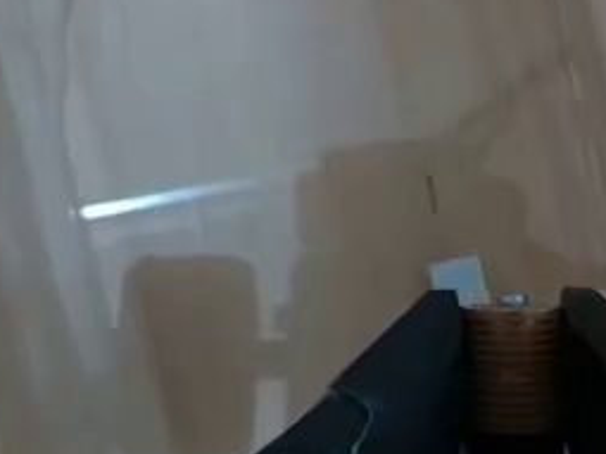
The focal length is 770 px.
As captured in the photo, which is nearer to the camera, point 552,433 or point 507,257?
point 552,433

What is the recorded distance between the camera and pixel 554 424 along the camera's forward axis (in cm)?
8.7

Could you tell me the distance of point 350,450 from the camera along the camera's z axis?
2.49 inches

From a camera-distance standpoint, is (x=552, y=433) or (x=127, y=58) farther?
(x=127, y=58)

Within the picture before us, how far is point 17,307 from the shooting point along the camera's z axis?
5.77 inches

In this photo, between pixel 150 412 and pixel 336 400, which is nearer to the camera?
pixel 336 400

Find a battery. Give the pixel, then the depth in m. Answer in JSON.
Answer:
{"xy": [507, 436], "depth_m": 0.087}

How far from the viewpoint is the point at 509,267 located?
13.6 cm

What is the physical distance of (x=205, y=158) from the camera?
142mm

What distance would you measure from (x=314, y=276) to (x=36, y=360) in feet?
0.17

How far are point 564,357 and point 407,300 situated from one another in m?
0.05

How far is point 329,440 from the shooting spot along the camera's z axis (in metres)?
0.07

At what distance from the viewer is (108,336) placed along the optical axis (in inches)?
5.70

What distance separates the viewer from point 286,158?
0.14 metres

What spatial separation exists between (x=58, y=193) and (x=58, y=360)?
29 millimetres

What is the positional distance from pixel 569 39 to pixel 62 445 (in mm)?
116

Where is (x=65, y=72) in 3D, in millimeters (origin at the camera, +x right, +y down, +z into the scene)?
(-41, -28, 145)

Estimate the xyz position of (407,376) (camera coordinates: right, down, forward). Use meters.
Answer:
(0.011, 0.015, 0.076)
